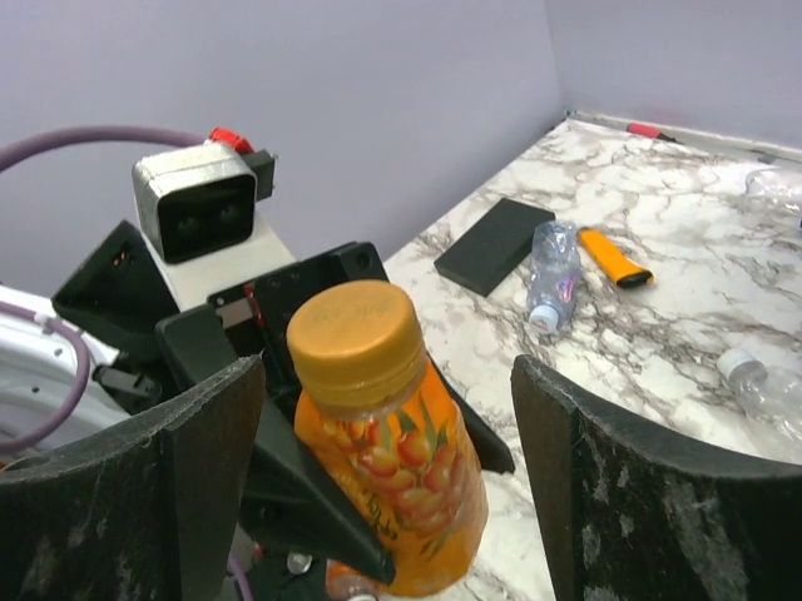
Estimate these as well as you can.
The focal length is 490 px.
- The orange-labelled plastic bottle sideways from the fingers: how far, in centimeters?
- left by 0.2 cm
